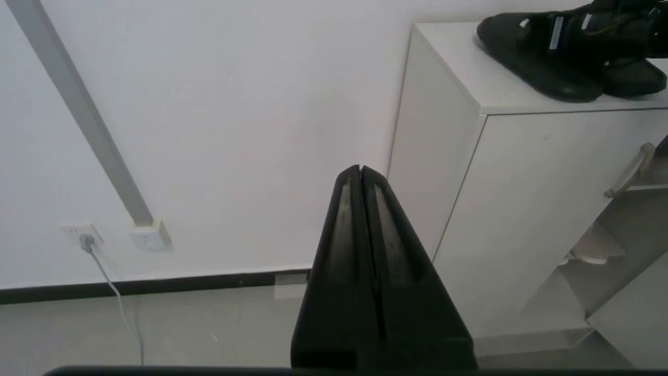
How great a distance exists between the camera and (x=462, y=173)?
43.1 cm

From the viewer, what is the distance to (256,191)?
824mm

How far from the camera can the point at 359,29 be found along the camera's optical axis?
0.593 meters

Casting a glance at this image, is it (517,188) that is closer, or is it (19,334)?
(517,188)

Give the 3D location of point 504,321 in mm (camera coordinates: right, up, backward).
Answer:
(400, -306, -808)

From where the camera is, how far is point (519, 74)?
425mm

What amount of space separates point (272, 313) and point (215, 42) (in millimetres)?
773

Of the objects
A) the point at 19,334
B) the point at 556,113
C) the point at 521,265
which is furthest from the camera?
the point at 19,334

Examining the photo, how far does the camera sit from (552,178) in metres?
0.452

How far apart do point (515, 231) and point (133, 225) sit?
842 mm

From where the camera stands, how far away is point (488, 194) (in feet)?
1.494

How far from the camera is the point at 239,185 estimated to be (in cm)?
80.6

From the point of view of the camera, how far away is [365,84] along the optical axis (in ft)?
2.169

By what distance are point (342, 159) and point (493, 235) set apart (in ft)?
1.197

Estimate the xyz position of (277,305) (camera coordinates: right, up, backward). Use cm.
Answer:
(-17.7, -35.1, -105.8)

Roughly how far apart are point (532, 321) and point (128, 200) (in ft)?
3.450

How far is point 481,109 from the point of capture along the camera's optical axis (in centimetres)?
37.6

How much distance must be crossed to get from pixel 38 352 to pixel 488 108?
50.40 inches

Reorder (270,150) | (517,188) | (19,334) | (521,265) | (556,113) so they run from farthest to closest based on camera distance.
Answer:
(19,334) → (270,150) → (521,265) → (517,188) → (556,113)

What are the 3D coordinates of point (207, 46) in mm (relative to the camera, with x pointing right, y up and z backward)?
(-217, 247, -585)

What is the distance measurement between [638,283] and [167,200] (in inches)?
42.73

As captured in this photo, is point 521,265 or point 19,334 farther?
point 19,334

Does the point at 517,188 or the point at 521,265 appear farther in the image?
the point at 521,265
